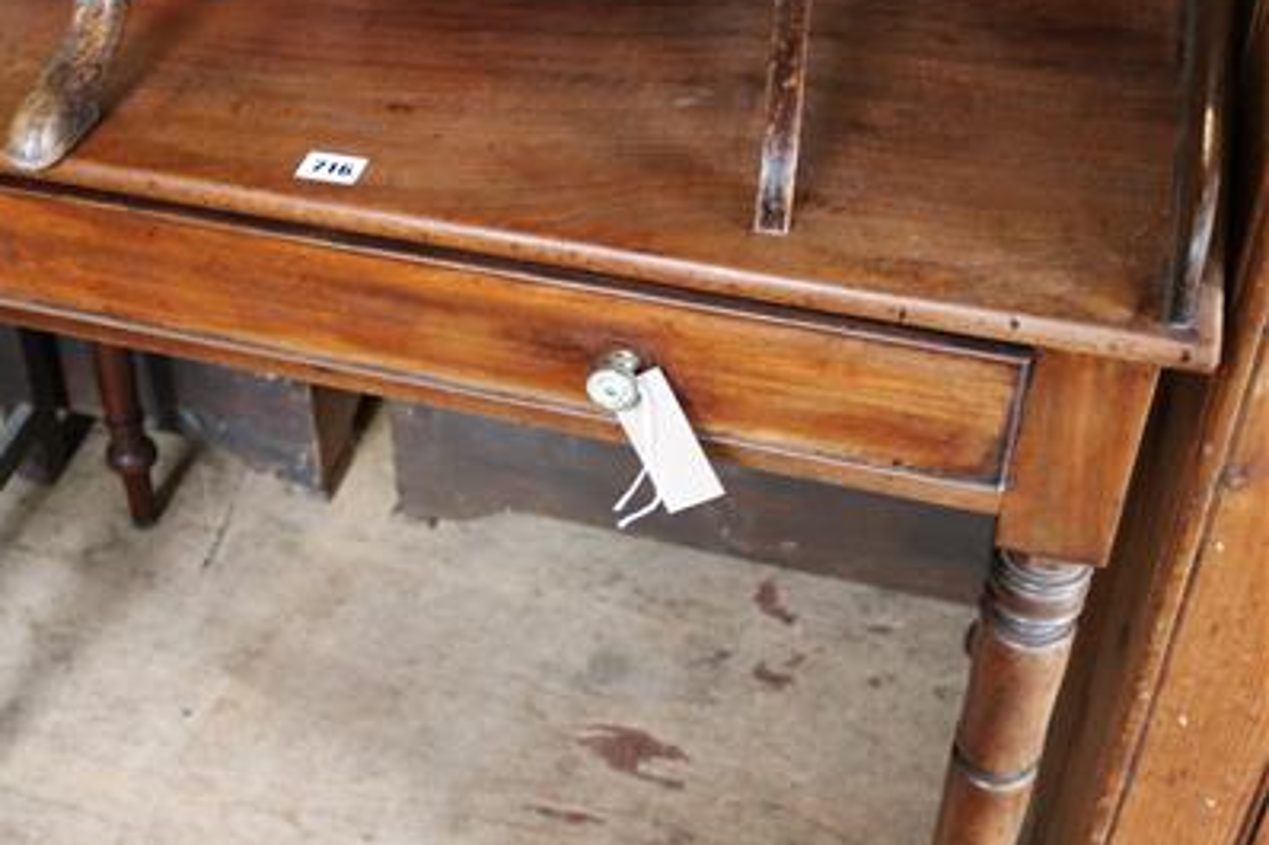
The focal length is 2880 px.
Looking at the paper price tag @ 664,451, how wide is it?
3 cm.
How long do you think the paper price tag @ 664,451 is?
8 cm.
Range to the table apron?
157 cm.
Camera distance of the paper price tag @ 664,451?
153 cm.
